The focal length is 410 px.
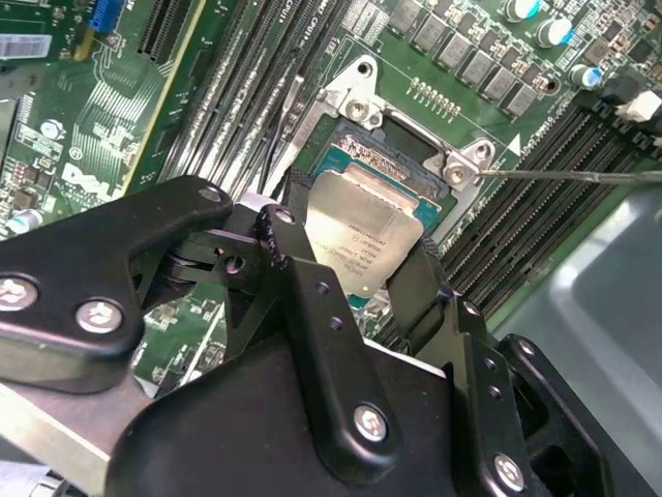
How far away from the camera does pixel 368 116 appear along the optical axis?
0.153 metres

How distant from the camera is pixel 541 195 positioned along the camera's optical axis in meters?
0.167

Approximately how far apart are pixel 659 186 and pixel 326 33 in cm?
14.5

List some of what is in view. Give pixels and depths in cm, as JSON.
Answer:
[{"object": "motherboard socket", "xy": [395, 164], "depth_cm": 15.9}, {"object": "cpu", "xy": [363, 229], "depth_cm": 14.7}]

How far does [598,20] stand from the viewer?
142 millimetres

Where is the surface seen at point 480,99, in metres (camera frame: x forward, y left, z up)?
(0.154, -0.057, 0.055)

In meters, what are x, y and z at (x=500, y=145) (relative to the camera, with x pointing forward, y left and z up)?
(0.161, -0.068, 0.040)

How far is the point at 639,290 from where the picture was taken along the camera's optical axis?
150 mm

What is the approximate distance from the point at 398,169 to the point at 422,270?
4.2 cm

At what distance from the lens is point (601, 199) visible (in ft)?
0.552

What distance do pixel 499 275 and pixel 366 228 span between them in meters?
0.077

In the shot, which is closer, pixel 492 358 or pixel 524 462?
pixel 524 462

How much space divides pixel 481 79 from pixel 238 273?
0.112m

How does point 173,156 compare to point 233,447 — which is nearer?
point 233,447

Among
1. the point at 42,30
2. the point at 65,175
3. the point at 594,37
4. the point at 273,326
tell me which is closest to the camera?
the point at 273,326

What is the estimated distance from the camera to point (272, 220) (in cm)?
11.2

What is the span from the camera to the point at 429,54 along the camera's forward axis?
14.7cm

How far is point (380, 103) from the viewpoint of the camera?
0.154 m
